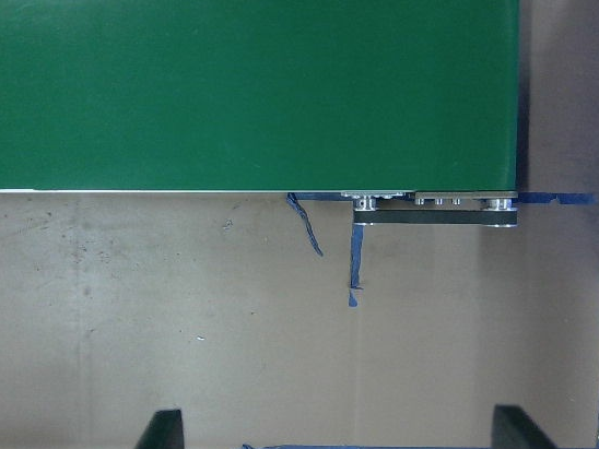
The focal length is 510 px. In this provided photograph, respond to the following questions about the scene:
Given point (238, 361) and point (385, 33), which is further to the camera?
point (238, 361)

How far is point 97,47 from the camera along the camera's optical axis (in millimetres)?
383

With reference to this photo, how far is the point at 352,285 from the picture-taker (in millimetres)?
465

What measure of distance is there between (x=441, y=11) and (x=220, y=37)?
0.166 metres

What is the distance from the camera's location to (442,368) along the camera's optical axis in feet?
1.543

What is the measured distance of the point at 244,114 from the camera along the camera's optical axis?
0.386 metres

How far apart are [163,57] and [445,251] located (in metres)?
0.290

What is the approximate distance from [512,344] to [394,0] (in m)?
0.318

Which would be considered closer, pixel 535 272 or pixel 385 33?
pixel 385 33

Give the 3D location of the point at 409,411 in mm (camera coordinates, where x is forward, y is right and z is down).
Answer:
(472, 103, 175)

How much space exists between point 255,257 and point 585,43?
0.351 metres

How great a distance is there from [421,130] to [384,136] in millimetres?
28

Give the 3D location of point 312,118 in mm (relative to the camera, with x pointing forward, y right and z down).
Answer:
(386, 9, -80)

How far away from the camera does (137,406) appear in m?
0.470

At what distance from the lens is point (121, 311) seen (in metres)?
0.464

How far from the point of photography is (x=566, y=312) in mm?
468

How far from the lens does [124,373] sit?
46.8 cm

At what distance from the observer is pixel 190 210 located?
45.9cm

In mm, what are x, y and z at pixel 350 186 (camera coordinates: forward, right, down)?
(388, 39, -29)

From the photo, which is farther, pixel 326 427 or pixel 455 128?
pixel 326 427

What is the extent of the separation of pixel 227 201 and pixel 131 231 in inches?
3.59
